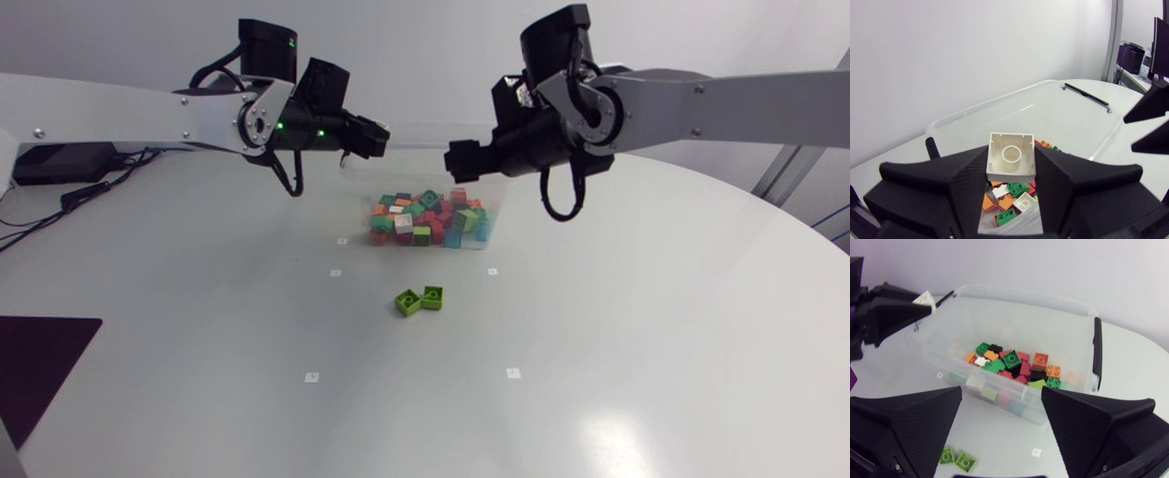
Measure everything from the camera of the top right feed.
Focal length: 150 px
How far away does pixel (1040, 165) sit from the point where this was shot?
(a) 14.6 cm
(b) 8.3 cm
b
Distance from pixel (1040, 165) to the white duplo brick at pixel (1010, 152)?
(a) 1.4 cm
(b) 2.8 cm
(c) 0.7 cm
b
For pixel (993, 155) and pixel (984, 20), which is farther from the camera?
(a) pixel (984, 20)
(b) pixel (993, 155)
a
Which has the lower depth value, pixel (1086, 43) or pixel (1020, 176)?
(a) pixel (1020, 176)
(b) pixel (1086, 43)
a
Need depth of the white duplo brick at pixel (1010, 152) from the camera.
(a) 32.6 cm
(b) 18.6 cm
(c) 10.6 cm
c
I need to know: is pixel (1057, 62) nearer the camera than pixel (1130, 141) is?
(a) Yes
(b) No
b
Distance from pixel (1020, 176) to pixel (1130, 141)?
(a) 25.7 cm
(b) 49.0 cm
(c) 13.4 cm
b
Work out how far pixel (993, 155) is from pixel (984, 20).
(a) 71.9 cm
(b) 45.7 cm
b
